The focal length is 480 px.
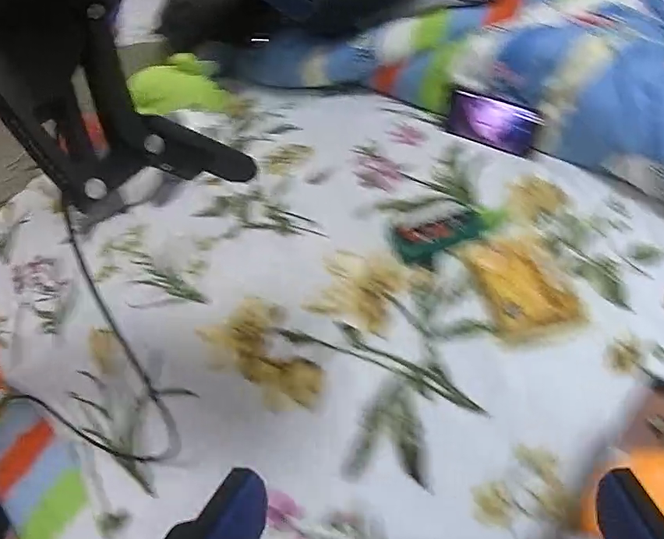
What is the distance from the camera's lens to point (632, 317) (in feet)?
1.342

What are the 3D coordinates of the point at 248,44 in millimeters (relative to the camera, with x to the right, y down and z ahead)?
(-174, -427, 828)

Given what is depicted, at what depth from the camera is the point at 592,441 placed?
333 millimetres

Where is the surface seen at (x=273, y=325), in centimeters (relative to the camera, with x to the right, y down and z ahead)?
(-6.1, 5.6, 48.9)

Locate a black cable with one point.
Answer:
[120,337]

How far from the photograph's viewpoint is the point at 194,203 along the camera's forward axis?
68.7 cm

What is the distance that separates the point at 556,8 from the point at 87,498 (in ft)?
2.995

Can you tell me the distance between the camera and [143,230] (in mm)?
665

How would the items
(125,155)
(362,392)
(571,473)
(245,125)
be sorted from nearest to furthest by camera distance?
(125,155) < (571,473) < (362,392) < (245,125)

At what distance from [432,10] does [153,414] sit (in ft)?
2.330

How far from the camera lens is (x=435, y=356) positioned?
16.70 inches

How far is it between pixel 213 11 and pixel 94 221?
40.0 cm

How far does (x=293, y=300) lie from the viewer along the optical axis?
509 mm

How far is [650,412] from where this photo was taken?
10.03 inches

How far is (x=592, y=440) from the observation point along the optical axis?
0.333 meters

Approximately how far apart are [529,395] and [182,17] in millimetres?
849

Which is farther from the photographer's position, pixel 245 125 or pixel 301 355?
pixel 245 125

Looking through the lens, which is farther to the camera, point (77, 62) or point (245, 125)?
point (245, 125)
